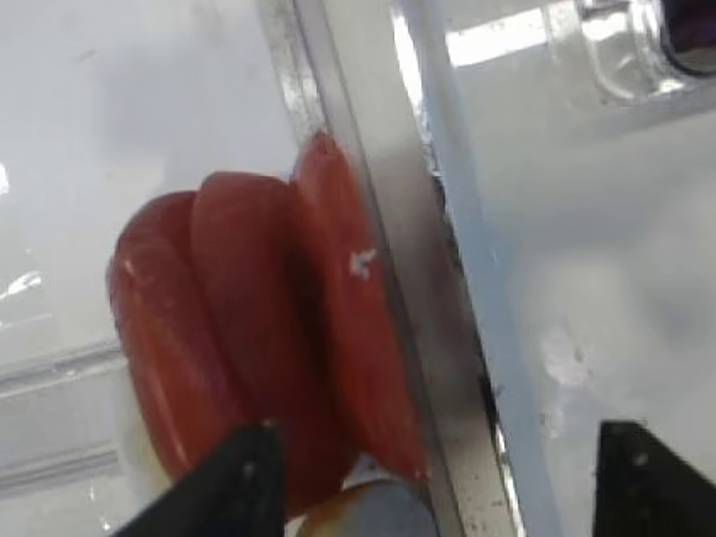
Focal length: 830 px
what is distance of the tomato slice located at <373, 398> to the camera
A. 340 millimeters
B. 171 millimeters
B.
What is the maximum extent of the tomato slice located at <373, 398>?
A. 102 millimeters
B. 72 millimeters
B.
